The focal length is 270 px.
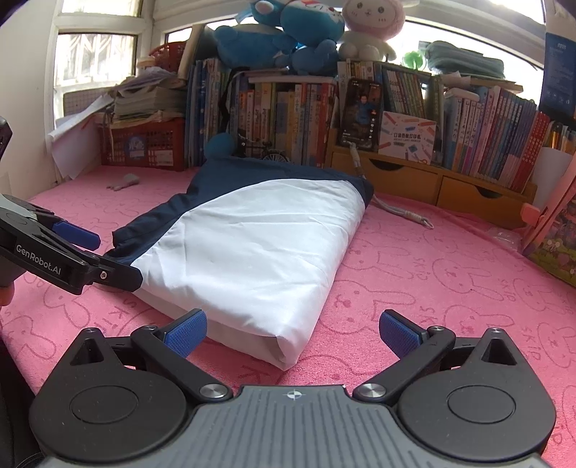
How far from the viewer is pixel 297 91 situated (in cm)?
54.1

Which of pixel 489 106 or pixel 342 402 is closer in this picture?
pixel 342 402

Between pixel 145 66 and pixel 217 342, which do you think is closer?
pixel 217 342

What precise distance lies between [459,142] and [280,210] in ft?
1.47

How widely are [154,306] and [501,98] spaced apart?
716mm

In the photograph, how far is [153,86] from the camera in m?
0.52

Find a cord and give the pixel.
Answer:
(403, 212)

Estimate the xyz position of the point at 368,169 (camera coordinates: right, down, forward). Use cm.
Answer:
(15.5, -16.5, 53.4)

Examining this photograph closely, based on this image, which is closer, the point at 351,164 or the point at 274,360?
the point at 274,360

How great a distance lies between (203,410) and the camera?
0.05 metres

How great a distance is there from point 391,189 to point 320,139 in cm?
18.7

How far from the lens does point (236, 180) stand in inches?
13.23

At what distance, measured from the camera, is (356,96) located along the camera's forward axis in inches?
20.42

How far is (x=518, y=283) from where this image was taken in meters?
0.29

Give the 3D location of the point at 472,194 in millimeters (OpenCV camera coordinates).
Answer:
(378, -114, 475)

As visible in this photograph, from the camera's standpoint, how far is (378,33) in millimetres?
476

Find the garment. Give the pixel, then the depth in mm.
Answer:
[259,245], 231 mm

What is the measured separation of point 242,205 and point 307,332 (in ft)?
0.54

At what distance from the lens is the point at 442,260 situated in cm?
33.4
